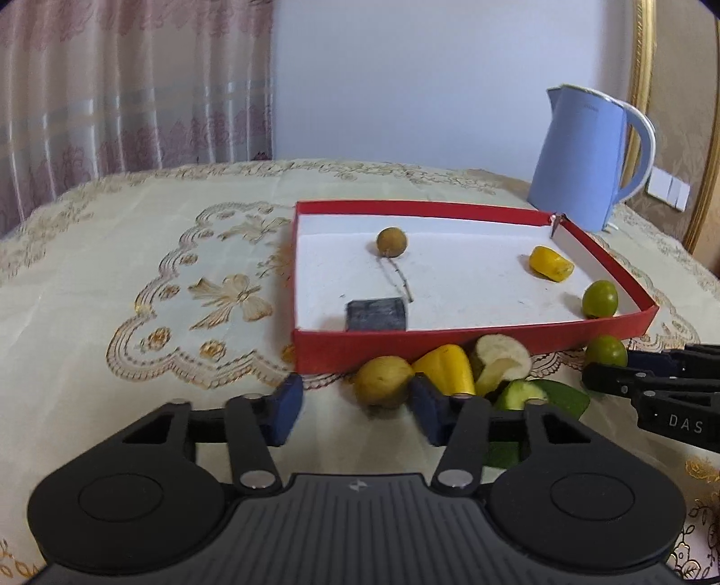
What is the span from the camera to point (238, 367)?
0.186 meters

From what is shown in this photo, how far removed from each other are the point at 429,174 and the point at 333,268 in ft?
1.253

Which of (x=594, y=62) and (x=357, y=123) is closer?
(x=594, y=62)

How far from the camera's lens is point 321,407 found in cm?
17.0

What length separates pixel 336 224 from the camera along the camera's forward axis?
0.327m

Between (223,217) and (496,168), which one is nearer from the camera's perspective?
(223,217)

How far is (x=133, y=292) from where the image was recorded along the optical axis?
23.4 cm

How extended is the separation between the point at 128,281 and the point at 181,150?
78.0 cm

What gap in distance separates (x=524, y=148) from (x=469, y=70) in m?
0.341

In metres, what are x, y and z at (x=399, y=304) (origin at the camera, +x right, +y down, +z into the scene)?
(0.023, 0.003, 0.187)

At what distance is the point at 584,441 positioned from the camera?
6.6 centimetres

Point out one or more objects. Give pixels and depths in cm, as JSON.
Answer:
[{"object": "green tomato", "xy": [599, 299], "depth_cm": 23.2}, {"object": "blue electric kettle", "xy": [585, 159], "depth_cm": 40.1}, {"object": "cream embroidered cloth", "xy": [149, 270], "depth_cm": 26.2}, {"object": "red tray", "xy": [450, 339], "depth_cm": 17.6}, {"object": "yellow pepper", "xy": [444, 370], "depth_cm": 16.2}, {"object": "small yellow potato", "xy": [383, 380], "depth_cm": 16.0}]

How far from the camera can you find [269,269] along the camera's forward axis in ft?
0.898

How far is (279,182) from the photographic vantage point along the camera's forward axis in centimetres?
45.9

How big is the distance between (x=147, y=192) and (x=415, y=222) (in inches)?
15.73

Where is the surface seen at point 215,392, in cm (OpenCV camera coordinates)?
(-7.9, 5.2, 17.0)

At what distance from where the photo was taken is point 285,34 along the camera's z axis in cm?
95.1

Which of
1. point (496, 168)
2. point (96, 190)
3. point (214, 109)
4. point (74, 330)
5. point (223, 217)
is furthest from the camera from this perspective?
point (496, 168)
